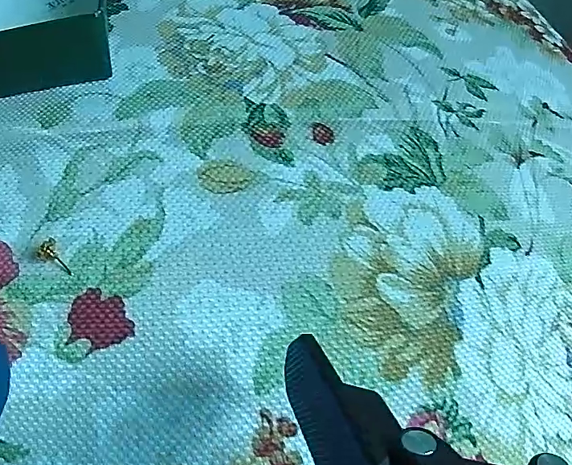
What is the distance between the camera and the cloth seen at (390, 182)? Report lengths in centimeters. 19.1
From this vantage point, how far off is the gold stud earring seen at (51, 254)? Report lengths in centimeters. 15.2
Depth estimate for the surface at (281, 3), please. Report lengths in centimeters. 24.8
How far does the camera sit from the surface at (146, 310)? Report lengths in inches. 5.8
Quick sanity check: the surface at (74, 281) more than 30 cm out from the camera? nope
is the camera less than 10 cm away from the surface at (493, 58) nope
